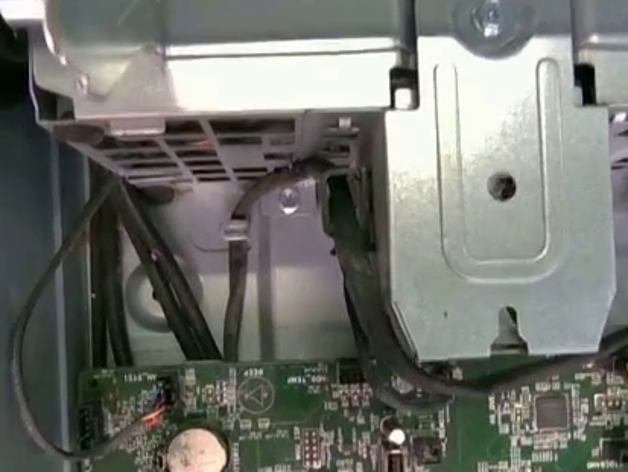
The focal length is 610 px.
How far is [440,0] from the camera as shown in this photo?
131mm

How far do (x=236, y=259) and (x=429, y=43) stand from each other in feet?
0.378

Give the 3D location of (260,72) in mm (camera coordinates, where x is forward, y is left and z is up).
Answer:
(130, 11, 34)

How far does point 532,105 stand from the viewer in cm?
12.9

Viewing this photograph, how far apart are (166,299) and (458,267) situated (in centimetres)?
12.0

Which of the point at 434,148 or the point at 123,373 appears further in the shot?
the point at 123,373

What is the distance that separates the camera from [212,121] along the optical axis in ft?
0.447

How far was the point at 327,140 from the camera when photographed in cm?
15.5

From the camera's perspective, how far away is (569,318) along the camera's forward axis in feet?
0.412

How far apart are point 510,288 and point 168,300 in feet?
0.416

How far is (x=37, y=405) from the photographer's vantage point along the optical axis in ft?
0.570

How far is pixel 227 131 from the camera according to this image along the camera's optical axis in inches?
5.75

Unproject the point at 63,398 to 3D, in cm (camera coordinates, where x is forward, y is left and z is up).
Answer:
(19.2, 8.2, -5.3)

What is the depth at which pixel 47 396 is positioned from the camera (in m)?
0.182

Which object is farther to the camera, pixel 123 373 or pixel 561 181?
pixel 123 373

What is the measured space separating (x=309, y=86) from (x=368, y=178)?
2.7cm

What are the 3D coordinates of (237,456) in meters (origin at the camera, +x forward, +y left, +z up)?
(0.200, 0.026, -0.075)

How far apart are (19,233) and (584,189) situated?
0.147 metres

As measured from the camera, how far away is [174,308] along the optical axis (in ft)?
0.696

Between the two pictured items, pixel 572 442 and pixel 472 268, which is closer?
pixel 472 268
